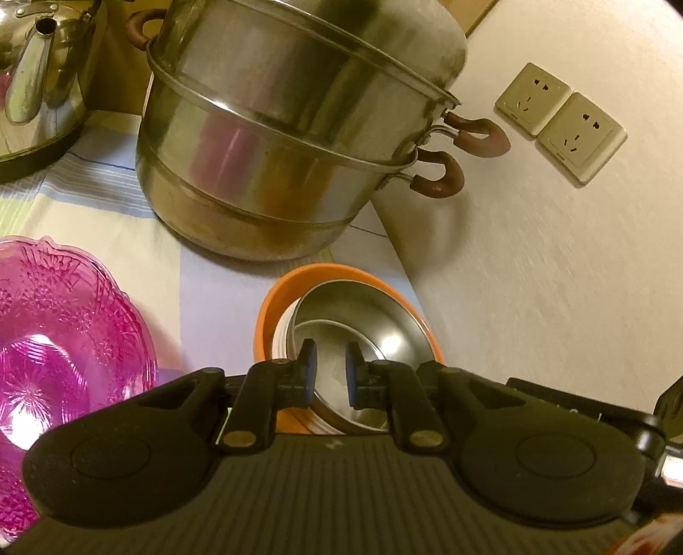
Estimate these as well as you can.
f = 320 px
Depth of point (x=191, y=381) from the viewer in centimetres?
8.5 centimetres

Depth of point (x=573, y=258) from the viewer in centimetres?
25.7 centimetres

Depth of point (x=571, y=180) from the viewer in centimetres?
26.1 centimetres

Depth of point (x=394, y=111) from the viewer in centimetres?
19.8 centimetres

